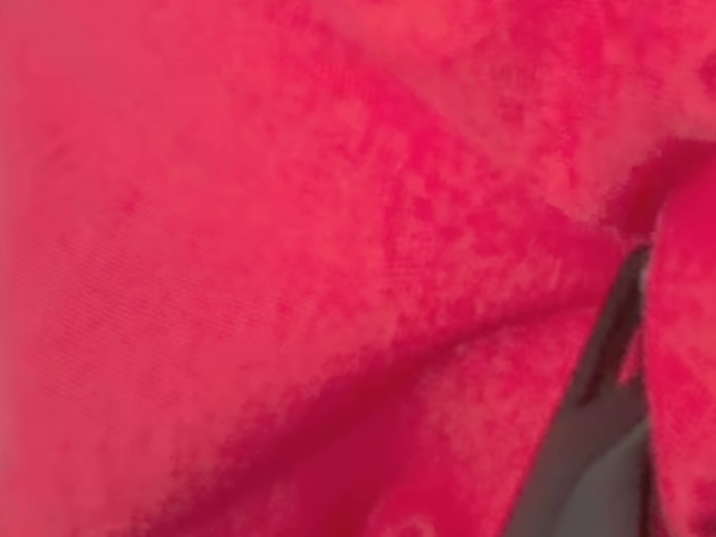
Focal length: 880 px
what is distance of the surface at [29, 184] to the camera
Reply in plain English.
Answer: It's 15.2cm away.
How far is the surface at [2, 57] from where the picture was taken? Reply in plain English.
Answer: The camera is 16.3cm from the surface at [2, 57].
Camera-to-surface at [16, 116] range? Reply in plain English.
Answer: I'd say 15.7cm.
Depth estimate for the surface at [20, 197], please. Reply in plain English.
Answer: Looks like 15.3cm.
